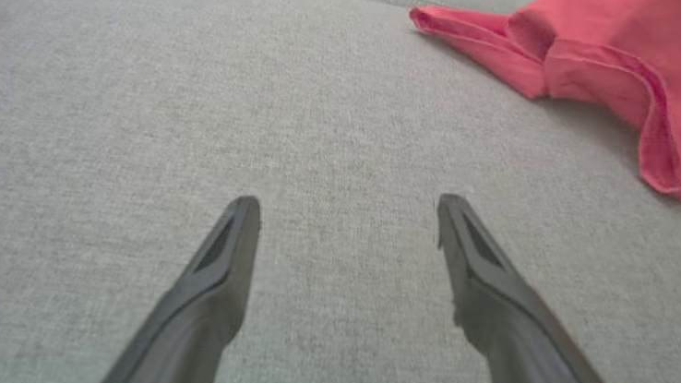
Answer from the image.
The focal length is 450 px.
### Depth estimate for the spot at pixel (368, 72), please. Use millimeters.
257

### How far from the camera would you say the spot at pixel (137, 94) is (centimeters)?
20.2

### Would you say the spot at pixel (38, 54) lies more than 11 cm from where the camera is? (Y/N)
Y.

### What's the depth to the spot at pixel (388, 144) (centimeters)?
21.1

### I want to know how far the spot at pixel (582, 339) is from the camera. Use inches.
6.3

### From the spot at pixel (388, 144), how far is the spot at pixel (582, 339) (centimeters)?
11.0

